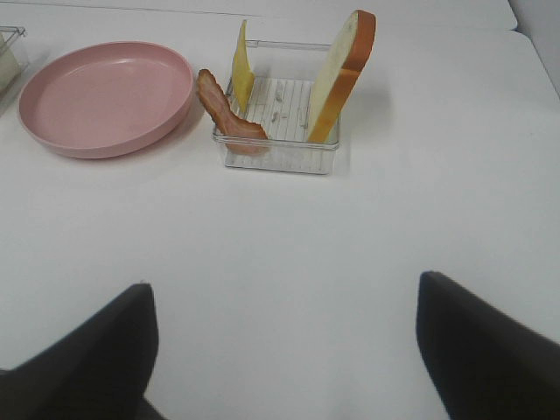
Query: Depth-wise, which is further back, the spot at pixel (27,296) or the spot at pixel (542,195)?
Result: The spot at pixel (542,195) is further away.
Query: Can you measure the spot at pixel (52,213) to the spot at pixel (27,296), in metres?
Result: My estimate is 0.091 m.
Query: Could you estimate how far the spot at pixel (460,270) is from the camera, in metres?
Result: Estimated at 0.394 m.
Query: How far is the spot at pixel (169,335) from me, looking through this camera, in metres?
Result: Roughly 0.358 m.
